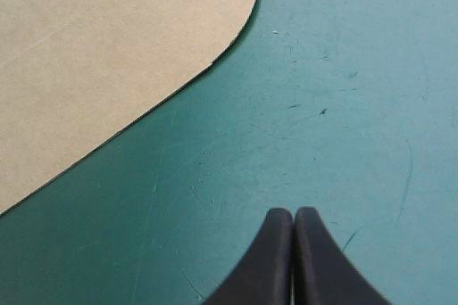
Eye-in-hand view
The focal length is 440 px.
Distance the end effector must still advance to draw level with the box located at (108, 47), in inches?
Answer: 7.7 inches.
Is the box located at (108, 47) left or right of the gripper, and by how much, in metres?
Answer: 0.121 metres to the left.
